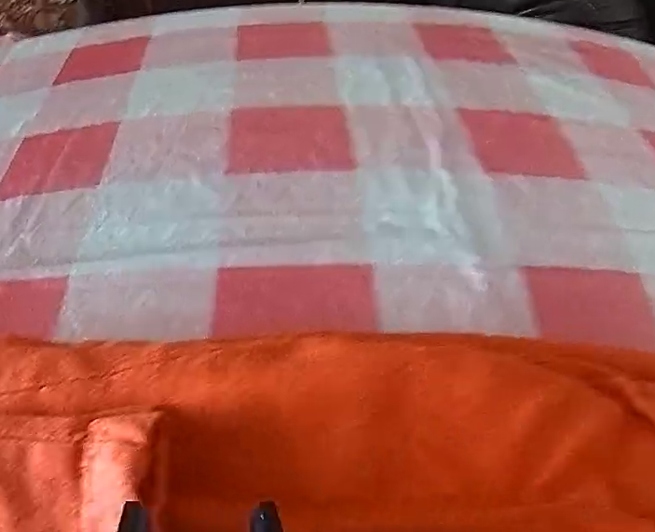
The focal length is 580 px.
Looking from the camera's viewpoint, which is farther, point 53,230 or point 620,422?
point 53,230

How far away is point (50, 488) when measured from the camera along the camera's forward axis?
0.127 meters

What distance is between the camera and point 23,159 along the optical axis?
0.863 feet

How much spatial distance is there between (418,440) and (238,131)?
18.2 centimetres

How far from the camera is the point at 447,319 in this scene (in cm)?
19.5

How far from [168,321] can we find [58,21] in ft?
2.736

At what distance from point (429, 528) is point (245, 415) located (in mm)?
53

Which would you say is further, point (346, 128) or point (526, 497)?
point (346, 128)

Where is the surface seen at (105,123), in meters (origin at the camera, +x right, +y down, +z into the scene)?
(-0.111, -0.078, 0.280)

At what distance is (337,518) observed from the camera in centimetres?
12.8

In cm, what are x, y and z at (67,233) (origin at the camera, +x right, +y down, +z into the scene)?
(-10.6, -1.6, 22.4)

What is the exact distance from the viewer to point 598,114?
0.298 meters

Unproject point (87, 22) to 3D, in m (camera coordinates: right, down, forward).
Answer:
(-0.387, -0.446, 0.890)

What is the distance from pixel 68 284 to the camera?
20.3 cm

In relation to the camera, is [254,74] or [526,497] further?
[254,74]

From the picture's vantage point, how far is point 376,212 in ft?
0.755

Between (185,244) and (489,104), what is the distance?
17.9cm

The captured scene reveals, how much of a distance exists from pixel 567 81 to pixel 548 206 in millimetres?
132

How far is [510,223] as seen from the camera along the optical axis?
229mm

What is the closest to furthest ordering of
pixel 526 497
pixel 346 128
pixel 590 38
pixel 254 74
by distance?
pixel 526 497, pixel 346 128, pixel 254 74, pixel 590 38

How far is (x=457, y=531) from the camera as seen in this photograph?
0.125 metres

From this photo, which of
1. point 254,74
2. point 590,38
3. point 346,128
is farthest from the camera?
point 590,38

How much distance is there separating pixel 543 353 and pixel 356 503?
0.234 ft
